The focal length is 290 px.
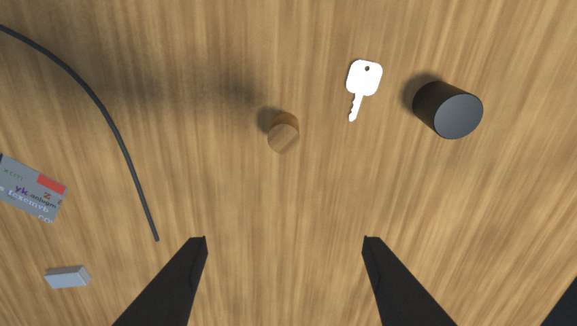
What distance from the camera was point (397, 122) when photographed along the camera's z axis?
0.755 feet

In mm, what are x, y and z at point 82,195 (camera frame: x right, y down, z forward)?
(-194, 30, 269)

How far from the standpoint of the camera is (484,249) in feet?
0.947

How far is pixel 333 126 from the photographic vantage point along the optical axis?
0.233m

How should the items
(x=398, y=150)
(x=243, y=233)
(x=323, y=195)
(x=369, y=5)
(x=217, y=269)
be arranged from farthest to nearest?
(x=217, y=269) → (x=243, y=233) → (x=323, y=195) → (x=398, y=150) → (x=369, y=5)

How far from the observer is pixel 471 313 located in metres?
0.333

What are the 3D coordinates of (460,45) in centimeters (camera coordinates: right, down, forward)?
(12.2, -8.4, 20.3)

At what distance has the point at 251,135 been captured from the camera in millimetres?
238

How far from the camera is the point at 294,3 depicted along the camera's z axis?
0.636ft

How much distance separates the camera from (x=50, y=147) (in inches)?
9.73

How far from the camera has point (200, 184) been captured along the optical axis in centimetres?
26.1

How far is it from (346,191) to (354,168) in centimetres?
2.4

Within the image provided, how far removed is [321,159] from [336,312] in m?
0.203

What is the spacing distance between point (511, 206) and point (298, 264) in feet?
0.690

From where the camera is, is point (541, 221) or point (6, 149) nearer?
point (6, 149)

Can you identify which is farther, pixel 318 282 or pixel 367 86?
pixel 318 282

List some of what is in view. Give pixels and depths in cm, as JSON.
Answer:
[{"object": "card", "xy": [30, 189], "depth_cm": 26.7}, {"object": "key", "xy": [362, 82], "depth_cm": 21.3}, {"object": "cylinder", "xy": [284, 133], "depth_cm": 20.6}, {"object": "block", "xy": [68, 277], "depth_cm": 30.5}]

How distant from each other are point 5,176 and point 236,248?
221 millimetres
